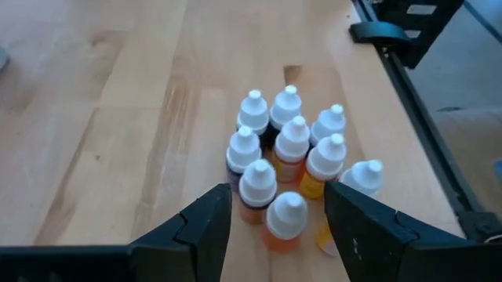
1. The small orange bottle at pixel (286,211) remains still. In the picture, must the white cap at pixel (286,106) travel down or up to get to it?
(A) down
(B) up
A
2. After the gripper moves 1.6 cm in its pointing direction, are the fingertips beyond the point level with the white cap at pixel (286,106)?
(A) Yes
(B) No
B
